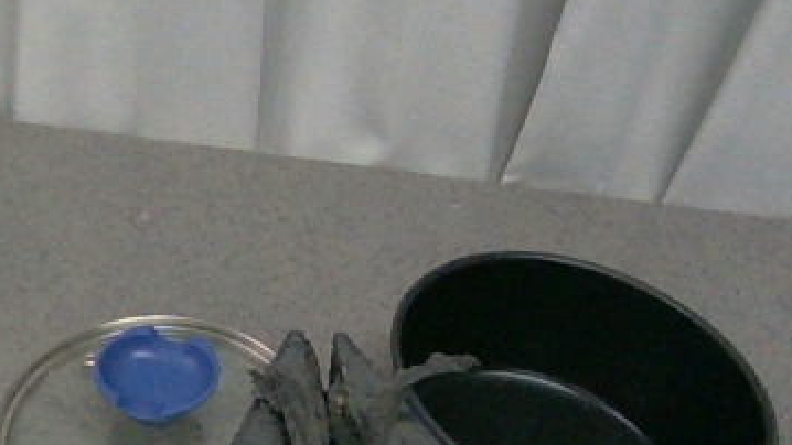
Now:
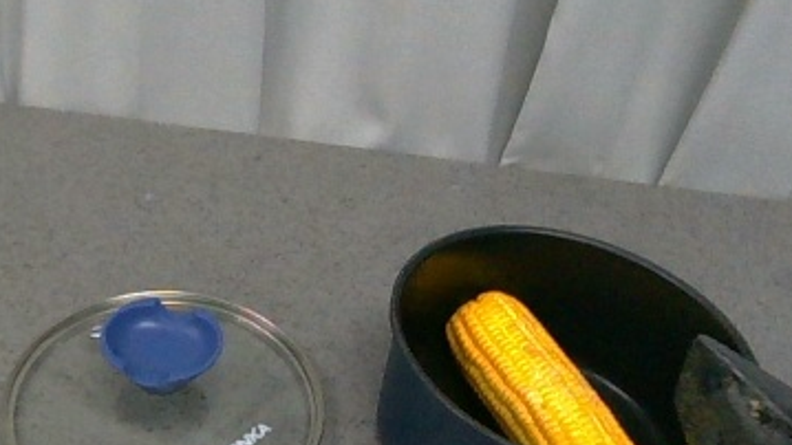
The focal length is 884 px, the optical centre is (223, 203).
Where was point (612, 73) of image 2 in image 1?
[615, 91]
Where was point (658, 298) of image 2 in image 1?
[665, 327]
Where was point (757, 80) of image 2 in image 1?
[762, 98]
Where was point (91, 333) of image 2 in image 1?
[85, 361]
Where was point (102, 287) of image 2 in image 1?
[96, 311]
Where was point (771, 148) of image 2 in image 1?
[775, 167]
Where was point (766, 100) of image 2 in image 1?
[771, 118]
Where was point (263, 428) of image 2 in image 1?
out of view
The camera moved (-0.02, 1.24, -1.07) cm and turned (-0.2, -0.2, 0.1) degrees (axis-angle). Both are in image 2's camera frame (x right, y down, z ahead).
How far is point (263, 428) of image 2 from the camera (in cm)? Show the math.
Same point in image 1: out of view, so can't triangulate
Estimated depth ~ 46.2 cm
